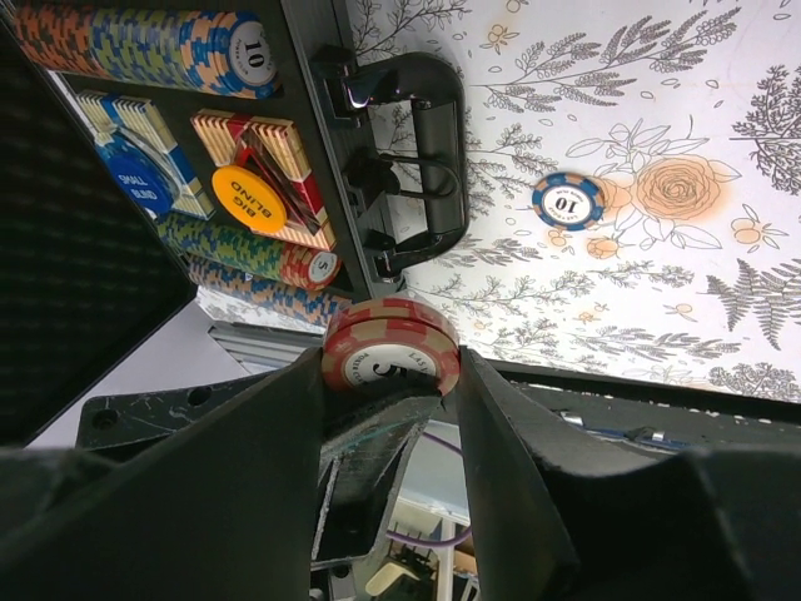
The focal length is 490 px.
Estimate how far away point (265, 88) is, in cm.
24.3
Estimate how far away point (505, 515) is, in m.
0.08
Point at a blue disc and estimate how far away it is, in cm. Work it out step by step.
Position in the image: (566, 199)
Endpoints: (532, 194), (603, 208)
Apparent span = sqrt((603 - 532)^2 + (208 - 194)^2) = 72 px
True span: about 4.0 cm
Depth = focal length * true span / apparent span = 490 * 4.0 / 72 = 27.2 cm
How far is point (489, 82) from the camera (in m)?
0.25
